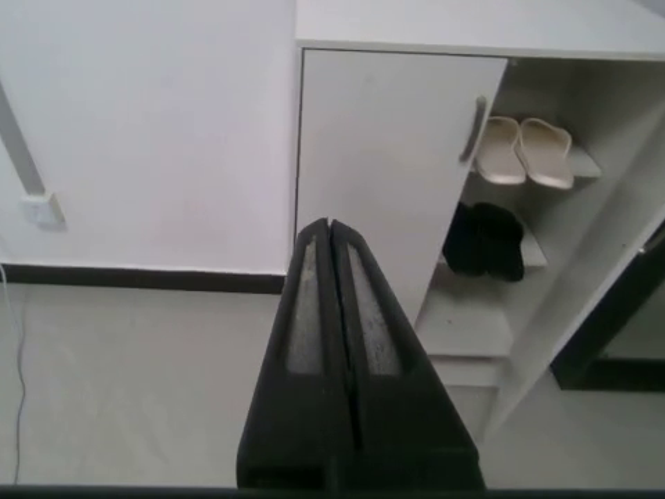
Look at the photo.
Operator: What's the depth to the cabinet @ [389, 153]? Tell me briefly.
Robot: Roughly 59.9 cm.
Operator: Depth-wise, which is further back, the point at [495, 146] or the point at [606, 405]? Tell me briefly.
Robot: the point at [606, 405]
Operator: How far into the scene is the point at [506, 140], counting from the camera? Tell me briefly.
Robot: Roughly 72.8 cm from the viewpoint.
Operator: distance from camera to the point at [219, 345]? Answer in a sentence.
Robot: I'd estimate 105.6 cm.
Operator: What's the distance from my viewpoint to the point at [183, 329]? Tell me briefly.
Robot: Estimated at 107.4 cm.
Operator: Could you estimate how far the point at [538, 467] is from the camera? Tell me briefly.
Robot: Estimated at 95.3 cm.
